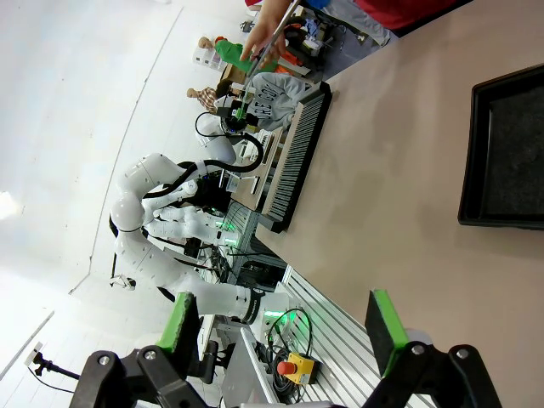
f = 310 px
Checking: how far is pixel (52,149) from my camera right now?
4.156 m
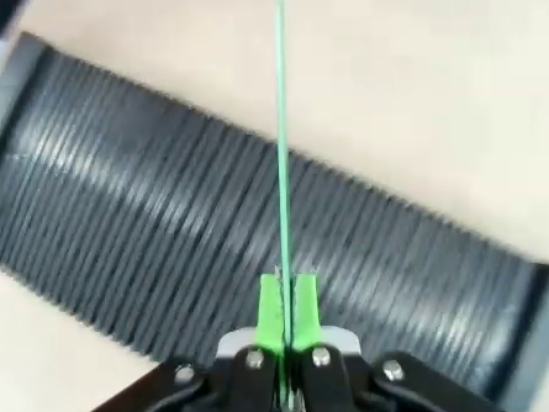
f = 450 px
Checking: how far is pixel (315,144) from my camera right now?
0.337 m
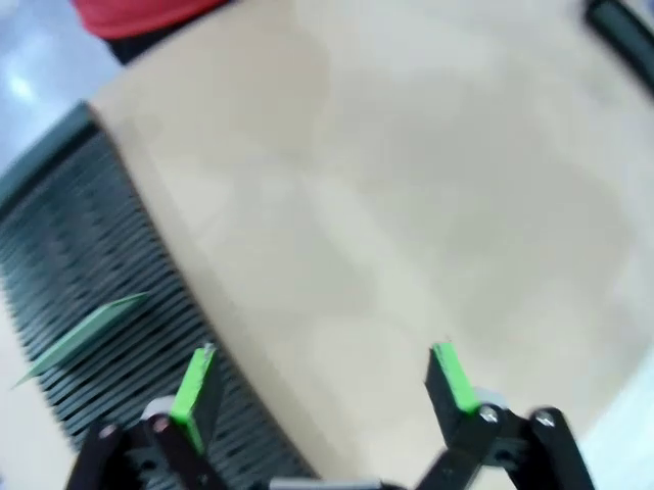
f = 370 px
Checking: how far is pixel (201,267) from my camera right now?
0.297 m
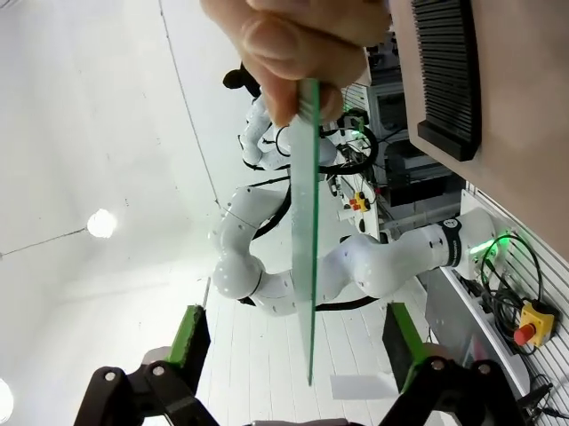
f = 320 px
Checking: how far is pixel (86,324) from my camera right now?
3.662 m
